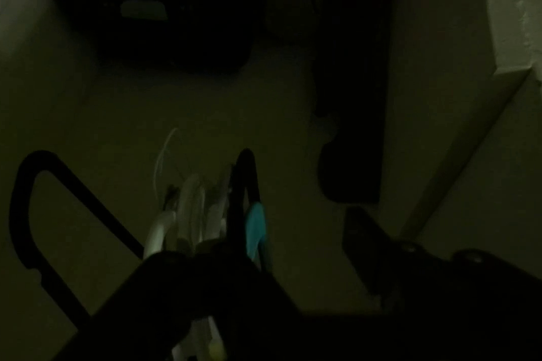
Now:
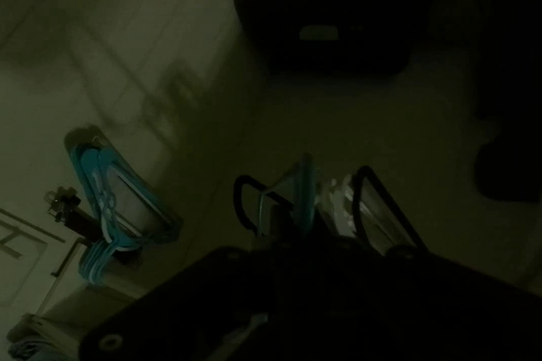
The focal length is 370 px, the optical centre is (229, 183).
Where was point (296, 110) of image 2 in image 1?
[131, 107]
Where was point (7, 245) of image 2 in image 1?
out of view
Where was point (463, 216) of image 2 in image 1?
[310, 221]
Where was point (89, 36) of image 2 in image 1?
out of view
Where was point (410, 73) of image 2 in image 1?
[253, 69]
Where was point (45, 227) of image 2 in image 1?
out of view
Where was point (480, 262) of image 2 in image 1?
[329, 272]
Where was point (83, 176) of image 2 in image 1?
out of view
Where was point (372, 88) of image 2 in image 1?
[216, 84]
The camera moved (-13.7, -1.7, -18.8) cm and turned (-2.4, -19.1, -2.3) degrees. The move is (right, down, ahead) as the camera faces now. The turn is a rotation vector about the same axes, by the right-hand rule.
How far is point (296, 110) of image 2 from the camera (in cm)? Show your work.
Same point in image 1: (131, 107)
Lens distortion: small
With the camera's turn undone = (131, 107) rotated by (2.4, 19.1, 2.3) degrees = (260, 92)
Disparity in x = 260 − 296 = -36 px
Pixels from centre = 260 − 229 = 31 px
Depth = (focal length × move right − pixels from centre × move ahead) / disparity = (370 × (-13.7) − 31 × (-18.8)) / (-36) = (-5069 − (-582.8)) / (-36) = -4486.2 / (-36) = 124.6 cm
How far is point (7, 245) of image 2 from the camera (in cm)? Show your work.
Same point in image 1: out of view, so can't triangulate
Estimated depth ≈ 67.9 cm
